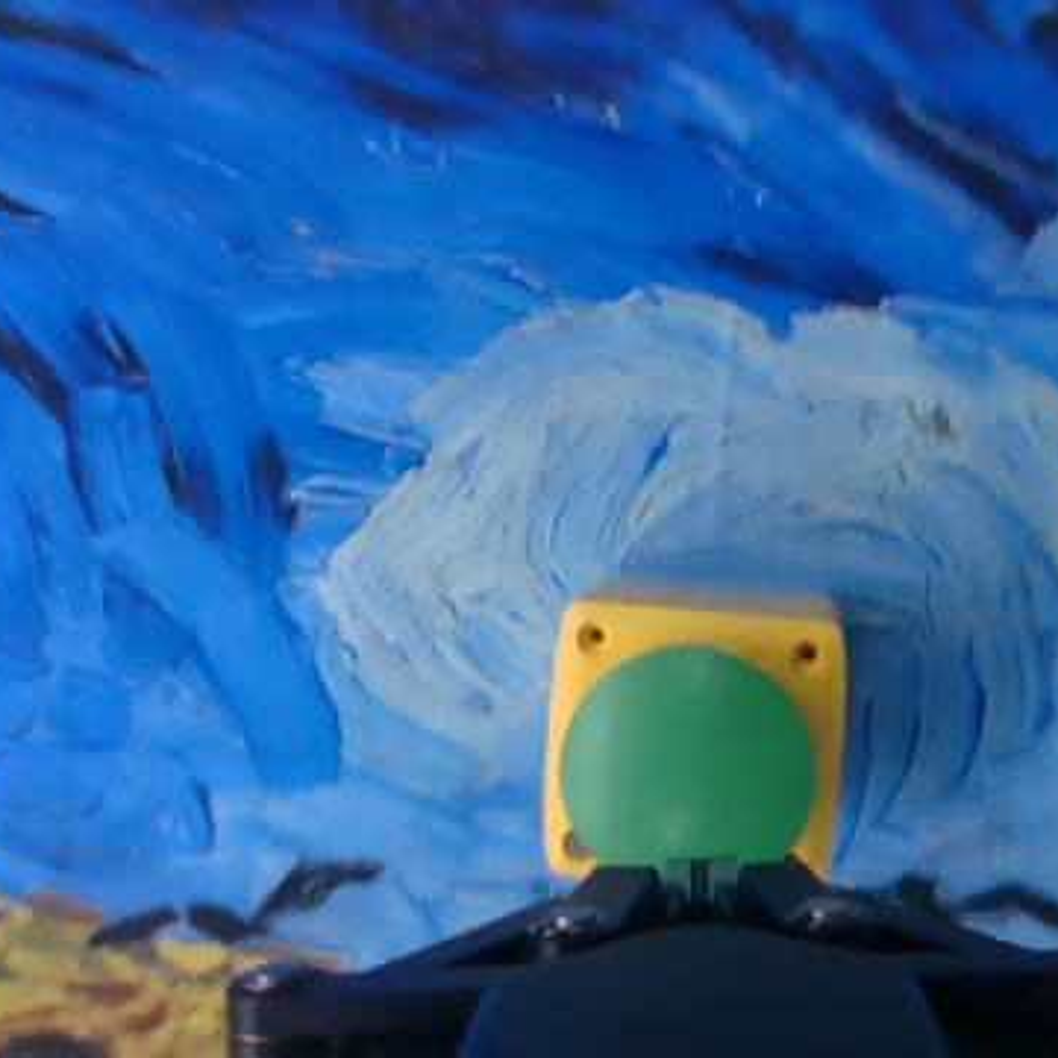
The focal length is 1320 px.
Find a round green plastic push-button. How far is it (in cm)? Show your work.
Location: (686, 774)
Edges: (561, 760), (811, 752)
Size in pixels = √((811 - 561)² + (760 - 752)²) = 250 px
Actual size ≈ 5.8 cm
Distance from the camera = focal length · actual size / size in pixels = 1320 · 5.8 / 250 = 30.6 cm
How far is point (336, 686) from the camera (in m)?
0.40
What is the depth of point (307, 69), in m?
0.38
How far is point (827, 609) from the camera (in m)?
0.35
